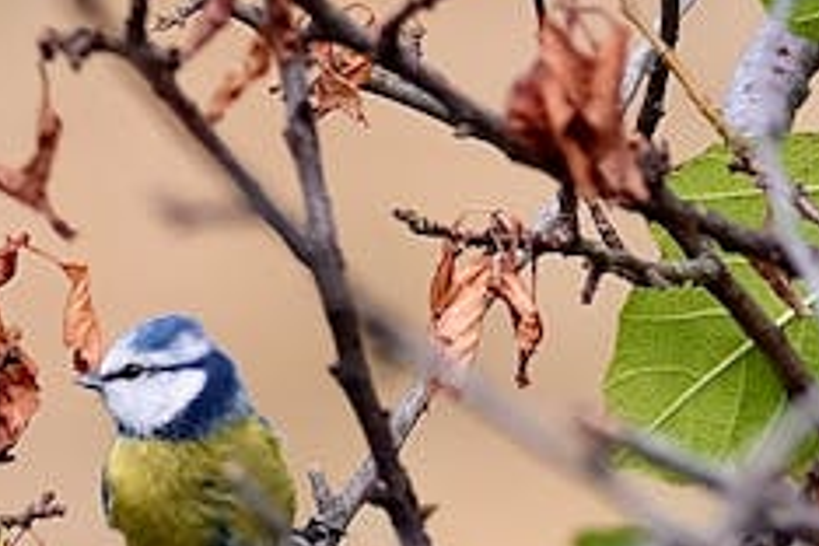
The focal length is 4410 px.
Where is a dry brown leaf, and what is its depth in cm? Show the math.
Location: (579, 106)
Edges: (561, 1), (596, 197)
Apparent span = √((596 − 561)² + (197 − 1)²) = 199 px
Physical span ≈ 5.2 cm
Distance = focal length × physical span / apparent span = 4410 × 5.2 / 199 = 115.2 cm
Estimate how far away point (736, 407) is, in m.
1.45
